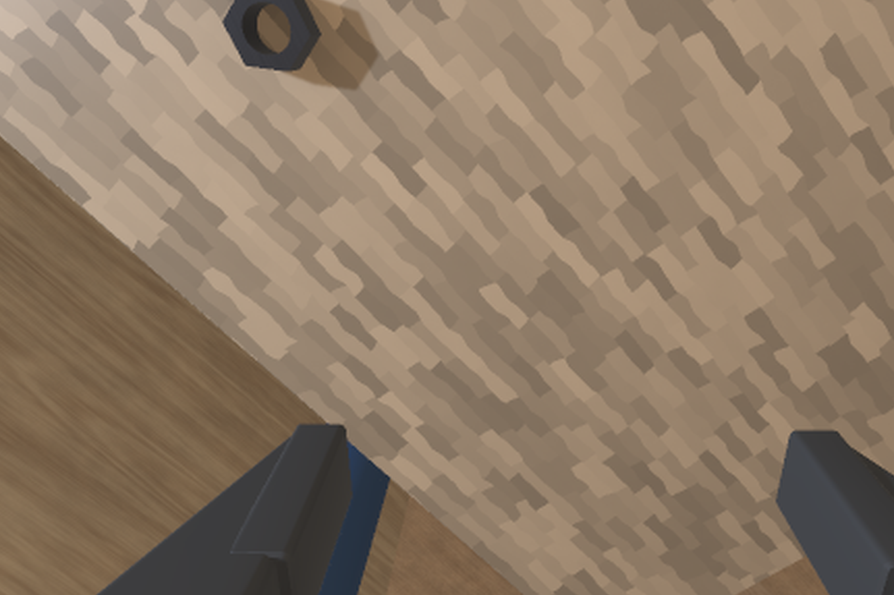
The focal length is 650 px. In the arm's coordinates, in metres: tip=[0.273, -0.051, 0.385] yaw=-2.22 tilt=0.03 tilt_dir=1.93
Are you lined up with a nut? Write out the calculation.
Nut: pixel (249, 34)
Going straight down, the gripper lands at: (533, 147)
Error right in the image ≈ -0.149 m
Error up in the image ≈ 0.058 m
Image right, in the arm's axes = (cos(yaw), sin(yaw)) = (cos(-2.22), sin(-2.22)) = (-0.605, -0.797)
Image up, in the arm's axes = (-sin(yaw), cos(yaw)) = (0.797, -0.605)
Move = error right · image right + error up · image up = -0.149 · (-0.605, -0.797) + 0.058 · (0.797, -0.605) = (0.136, 0.084) m
Goal = tip + move = (0.273, -0.051) + (0.136, 0.084) = (0.409, 0.033) m
Distance to move = √(0.136² + 0.084²) = 0.160 m
Lined up (within 0.02 m)? 0.160 ≥ 0.02, so no
